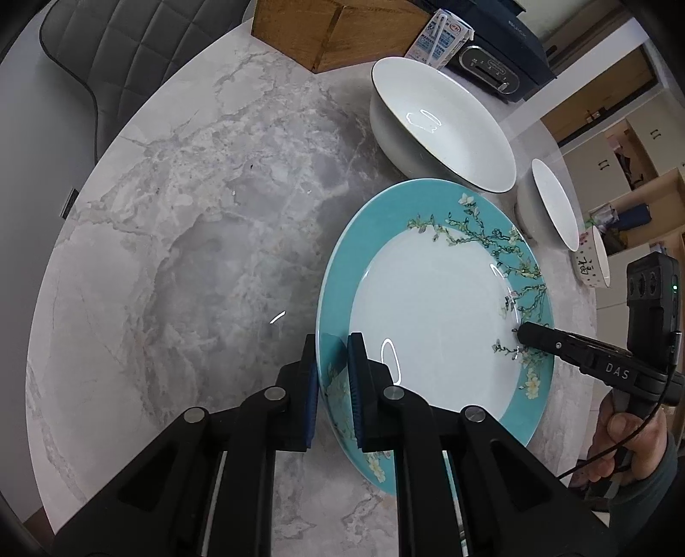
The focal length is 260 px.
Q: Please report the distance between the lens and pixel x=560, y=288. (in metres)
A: I'd estimate 0.323 metres.
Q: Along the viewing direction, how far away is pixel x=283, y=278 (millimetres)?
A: Roughly 181 millimetres from the viewpoint.
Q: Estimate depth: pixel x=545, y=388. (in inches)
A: That's 6.2 inches.
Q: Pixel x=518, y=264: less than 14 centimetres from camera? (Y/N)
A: N
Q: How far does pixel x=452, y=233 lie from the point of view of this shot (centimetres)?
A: I'd estimate 19.4 centimetres.
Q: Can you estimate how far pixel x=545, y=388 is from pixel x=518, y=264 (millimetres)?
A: Best guess: 118 millimetres.
